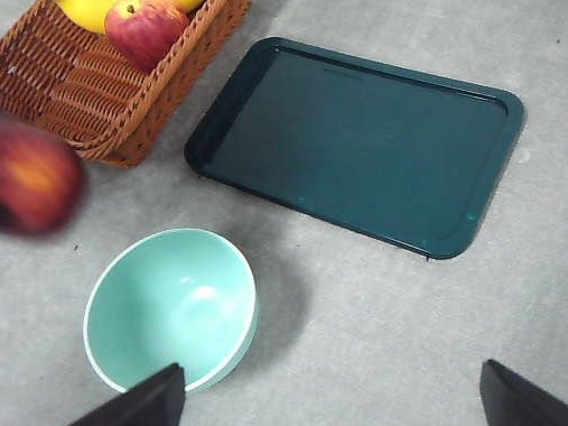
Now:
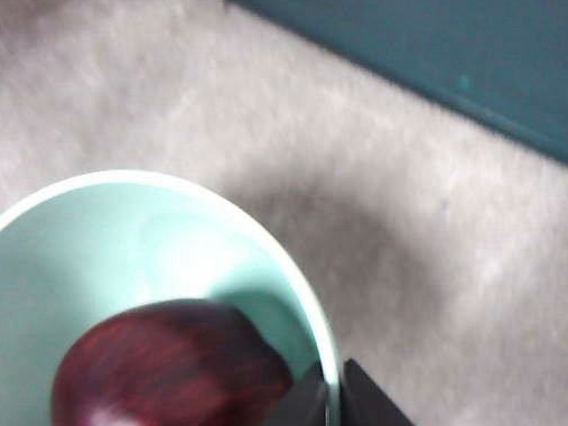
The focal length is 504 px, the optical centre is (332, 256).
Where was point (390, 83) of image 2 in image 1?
[273, 201]
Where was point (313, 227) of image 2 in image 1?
hidden
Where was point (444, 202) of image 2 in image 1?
[297, 244]
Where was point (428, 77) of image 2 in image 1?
[287, 198]
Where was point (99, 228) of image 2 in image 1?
[157, 254]
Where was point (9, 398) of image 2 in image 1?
[115, 326]
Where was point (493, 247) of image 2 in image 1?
[317, 258]
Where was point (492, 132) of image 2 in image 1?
[314, 216]
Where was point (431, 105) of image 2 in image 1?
[290, 208]
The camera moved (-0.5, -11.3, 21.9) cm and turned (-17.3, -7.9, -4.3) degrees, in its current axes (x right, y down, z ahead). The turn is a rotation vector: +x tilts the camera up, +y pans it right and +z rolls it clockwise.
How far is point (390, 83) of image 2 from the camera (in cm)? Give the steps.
Match in image 1: (273, 201)
Lens distortion: small
Without the rotation = (273, 201) rotated by (17.3, 7.9, 4.3) degrees = (352, 35)
Disparity in y = 35 - 83 = -48 px
Pixels from centre = 35 - 256 = -221 px
Depth = (focal length * move down - pixels from centre * move ahead) / disparity = (504 * (-11.3) - (-221) * 21.9) / (-48) = (-5695.2 - (-4839.9)) / (-48) = -855.3 / (-48) = 17.8 cm
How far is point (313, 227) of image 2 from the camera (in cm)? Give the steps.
Match in image 1: hidden, so can't triangulate
Depth: about 17.9 cm
